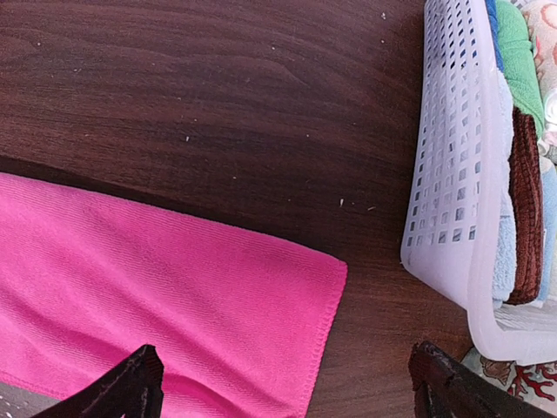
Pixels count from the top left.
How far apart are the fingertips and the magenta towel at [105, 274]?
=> 0.113 m
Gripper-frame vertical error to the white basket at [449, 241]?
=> 0.019 m up
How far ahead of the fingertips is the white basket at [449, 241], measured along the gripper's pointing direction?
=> 0.051 m
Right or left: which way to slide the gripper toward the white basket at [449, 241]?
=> right
